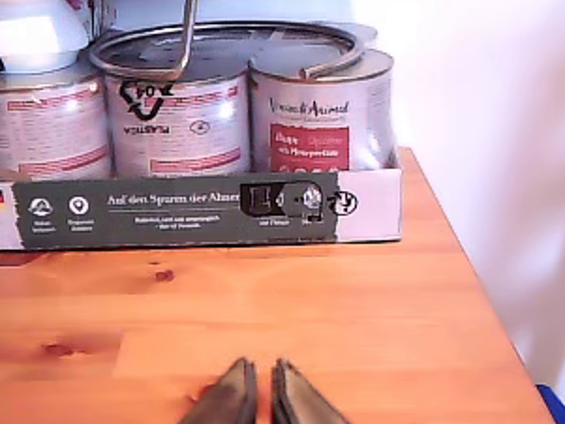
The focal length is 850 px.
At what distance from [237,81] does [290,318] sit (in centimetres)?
15.9

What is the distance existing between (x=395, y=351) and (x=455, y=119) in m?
0.326

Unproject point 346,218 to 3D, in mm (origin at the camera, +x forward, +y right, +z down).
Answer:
(532, 40, 4)

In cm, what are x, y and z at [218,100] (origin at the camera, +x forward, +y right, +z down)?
(52.3, -3.9, -6.9)

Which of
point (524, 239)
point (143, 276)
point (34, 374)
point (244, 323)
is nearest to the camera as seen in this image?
point (34, 374)

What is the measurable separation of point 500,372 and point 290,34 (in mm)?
281

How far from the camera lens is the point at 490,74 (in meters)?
0.703

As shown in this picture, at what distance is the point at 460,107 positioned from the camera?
71.2 centimetres

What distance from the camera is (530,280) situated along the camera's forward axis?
0.796 metres

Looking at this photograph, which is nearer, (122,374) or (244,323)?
(122,374)

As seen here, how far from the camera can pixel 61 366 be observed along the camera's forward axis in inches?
16.33

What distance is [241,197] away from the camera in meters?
0.517

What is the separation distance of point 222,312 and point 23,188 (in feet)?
0.464

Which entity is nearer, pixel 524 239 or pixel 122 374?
pixel 122 374

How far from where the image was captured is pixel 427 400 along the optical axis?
40.4 centimetres

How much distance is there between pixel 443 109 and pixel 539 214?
13.9 centimetres

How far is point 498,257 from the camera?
782mm

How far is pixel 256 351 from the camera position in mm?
432

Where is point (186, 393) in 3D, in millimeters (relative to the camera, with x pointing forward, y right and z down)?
(400, -45, 85)

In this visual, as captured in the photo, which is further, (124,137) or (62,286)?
(124,137)

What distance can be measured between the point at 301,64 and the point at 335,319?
0.171 m

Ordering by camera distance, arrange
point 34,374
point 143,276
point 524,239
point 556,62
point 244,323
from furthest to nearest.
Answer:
point 524,239 > point 556,62 > point 143,276 > point 244,323 > point 34,374

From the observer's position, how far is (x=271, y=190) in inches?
20.34
